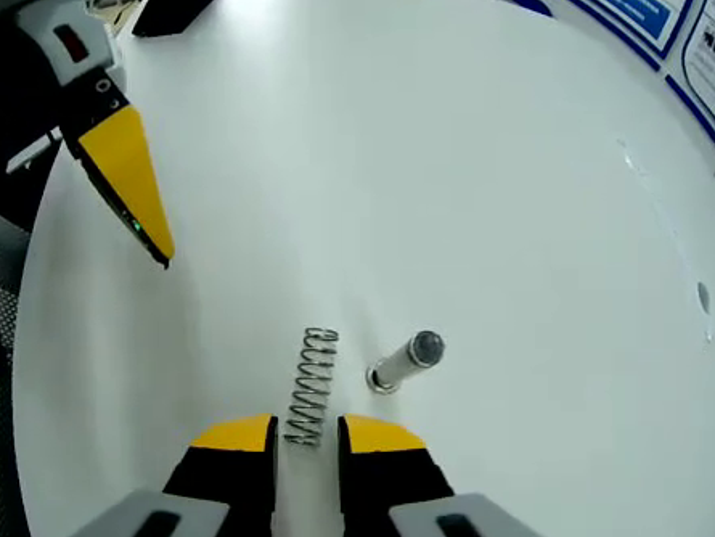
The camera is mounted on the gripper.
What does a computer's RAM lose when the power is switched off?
the data stored in it
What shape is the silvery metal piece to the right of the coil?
a short cylinder
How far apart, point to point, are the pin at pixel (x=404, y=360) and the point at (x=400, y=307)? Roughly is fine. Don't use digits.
six centimetres
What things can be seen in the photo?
a spring, a metal cylinder, yellow-and-black gripper parts, a white table, blue-and-white labels
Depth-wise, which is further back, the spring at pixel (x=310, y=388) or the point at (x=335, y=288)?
the point at (x=335, y=288)
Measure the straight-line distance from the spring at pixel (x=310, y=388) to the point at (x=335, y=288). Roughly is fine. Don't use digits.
five centimetres
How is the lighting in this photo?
The white surface is brightly lit, while the upper left edge is quite dark.
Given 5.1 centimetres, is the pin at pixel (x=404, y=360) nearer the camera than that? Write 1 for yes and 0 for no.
0
